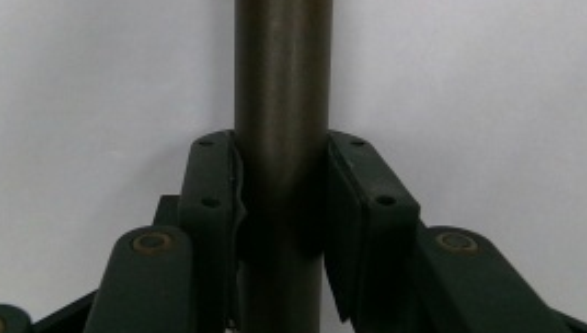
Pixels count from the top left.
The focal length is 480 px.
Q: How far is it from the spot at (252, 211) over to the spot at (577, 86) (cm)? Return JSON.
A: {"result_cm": 7.7}
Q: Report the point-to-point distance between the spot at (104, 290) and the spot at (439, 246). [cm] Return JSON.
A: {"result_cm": 4.7}
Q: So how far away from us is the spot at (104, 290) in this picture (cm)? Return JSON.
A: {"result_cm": 5.8}
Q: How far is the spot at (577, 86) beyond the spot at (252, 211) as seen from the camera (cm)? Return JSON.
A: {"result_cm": 2.3}
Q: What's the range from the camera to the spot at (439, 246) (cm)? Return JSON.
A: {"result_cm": 7.2}
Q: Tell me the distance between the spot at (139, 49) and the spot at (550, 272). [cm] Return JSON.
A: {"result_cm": 11.0}
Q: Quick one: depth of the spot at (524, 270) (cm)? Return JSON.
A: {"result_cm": 12.0}
